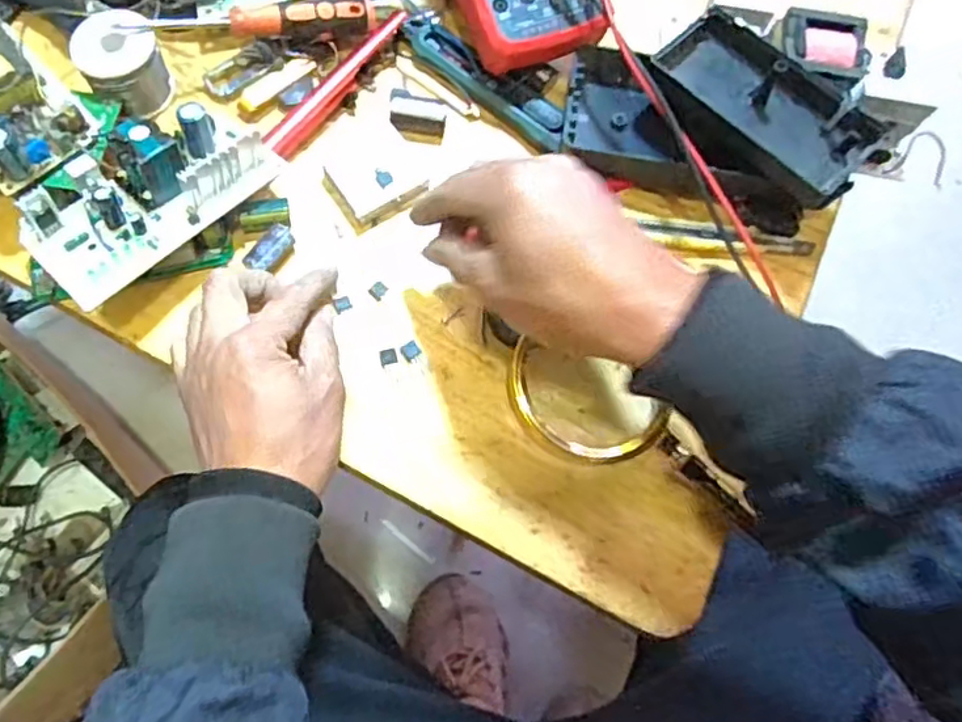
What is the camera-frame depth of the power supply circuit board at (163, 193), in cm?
43.7
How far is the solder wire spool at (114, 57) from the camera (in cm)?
49.8
